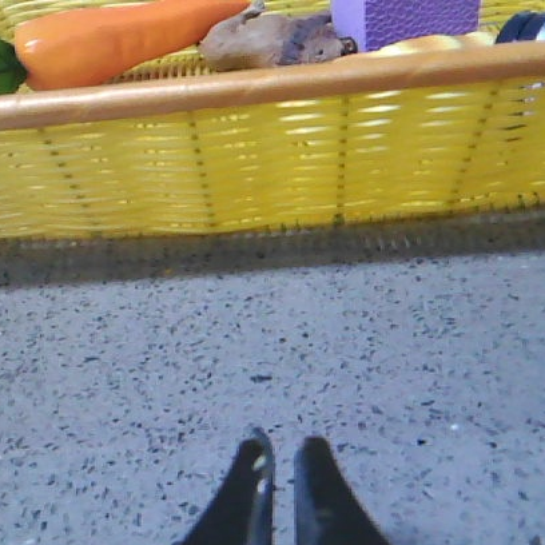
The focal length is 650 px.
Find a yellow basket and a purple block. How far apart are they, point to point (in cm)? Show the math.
Yellow basket: pixel (179, 150), depth ~ 20.2 cm
Purple block: pixel (374, 23), depth ~ 32.0 cm
Gap in the image plane ~ 11.8 cm
Depth gap = 32.0 - 20.2 = 11.8 cm
Total distance = sqrt(gap in the image plane**2 + depth gap**2) = sqrt(11.8**2 + 11.8**2) = 16.7 cm
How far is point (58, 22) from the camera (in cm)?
35.7
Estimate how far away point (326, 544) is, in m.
0.08
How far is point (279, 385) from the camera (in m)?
0.19
